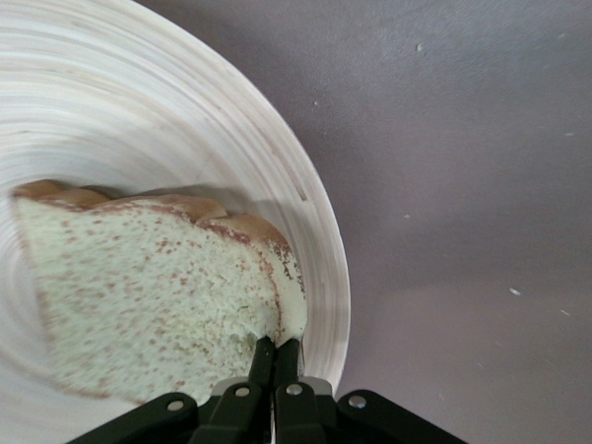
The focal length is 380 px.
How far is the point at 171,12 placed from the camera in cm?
18.6

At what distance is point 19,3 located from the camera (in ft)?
0.495

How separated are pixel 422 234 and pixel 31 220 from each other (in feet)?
0.643

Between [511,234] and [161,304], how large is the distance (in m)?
0.195

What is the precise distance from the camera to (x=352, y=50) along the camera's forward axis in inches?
7.47

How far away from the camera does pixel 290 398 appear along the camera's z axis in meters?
0.113

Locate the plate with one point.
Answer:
(134,101)

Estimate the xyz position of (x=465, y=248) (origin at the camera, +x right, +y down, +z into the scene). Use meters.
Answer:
(0.100, 0.016, 0.222)

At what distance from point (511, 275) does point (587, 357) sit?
3.42 inches

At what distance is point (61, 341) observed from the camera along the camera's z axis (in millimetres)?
179

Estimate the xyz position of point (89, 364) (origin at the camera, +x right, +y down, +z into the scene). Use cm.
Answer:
(-9.8, 6.8, 18.1)

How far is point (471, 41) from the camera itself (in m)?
0.188

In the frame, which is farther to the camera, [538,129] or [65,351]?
[538,129]

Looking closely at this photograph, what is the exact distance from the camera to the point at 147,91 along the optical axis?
0.543ft

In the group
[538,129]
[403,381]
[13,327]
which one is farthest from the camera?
[403,381]

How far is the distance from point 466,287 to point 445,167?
77 mm

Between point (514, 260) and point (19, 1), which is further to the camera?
point (514, 260)

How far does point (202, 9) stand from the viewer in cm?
18.5

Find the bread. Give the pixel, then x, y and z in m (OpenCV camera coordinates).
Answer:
[153,298], at (-0.064, 0.034, 0.172)
